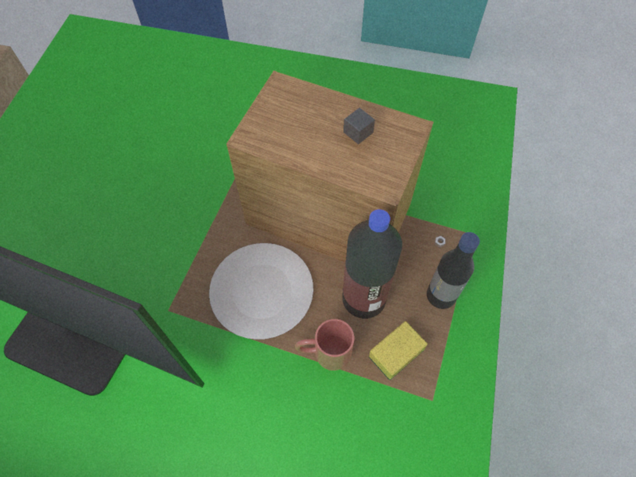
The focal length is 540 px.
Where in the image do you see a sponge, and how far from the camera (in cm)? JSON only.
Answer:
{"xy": [397, 350], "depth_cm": 97.2}

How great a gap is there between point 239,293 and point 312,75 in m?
0.612

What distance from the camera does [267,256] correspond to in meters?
1.096

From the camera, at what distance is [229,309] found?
104.2 centimetres

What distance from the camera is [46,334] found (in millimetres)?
1019

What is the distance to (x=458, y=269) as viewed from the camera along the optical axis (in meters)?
0.914

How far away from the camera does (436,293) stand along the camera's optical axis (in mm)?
1008

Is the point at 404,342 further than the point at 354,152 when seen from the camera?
Yes

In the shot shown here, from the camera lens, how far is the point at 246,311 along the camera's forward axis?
104.6 centimetres

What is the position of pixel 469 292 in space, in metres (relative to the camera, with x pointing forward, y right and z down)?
(1.069, 0.302, 0.107)

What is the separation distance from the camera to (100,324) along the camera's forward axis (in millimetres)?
757

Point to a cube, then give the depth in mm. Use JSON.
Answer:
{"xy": [358, 126], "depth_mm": 882}

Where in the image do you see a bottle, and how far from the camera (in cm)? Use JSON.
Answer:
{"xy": [453, 273], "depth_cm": 92.2}

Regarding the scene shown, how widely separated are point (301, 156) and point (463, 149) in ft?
1.642

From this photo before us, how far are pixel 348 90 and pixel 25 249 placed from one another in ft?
2.675

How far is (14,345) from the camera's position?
1009 mm

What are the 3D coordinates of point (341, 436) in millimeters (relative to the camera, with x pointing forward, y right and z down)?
(940, 41, 348)

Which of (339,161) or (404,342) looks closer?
(339,161)

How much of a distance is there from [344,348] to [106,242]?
54.4cm

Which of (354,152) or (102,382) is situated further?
(102,382)
